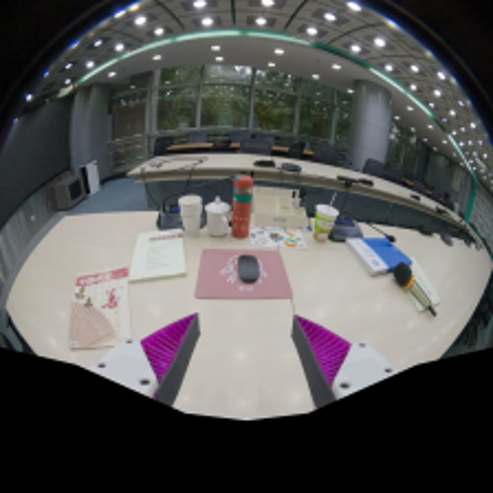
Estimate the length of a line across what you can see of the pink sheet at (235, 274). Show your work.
Actual span ~ 25.3 cm
Endpoints: (199, 274), (285, 274)
Span in pixels = 285 - 199 = 86 px
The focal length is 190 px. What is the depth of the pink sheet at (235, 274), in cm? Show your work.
Depth = focal length * actual span / span in pixels = 190 * 25.3 / 86 = 55.9 cm
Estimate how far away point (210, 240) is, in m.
0.683
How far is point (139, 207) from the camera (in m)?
2.471
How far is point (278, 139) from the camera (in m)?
4.785
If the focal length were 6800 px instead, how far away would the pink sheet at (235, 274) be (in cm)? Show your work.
Depth = focal length * actual span / span in pixels = 6800 * 25.3 / 86 = 2000.5 cm
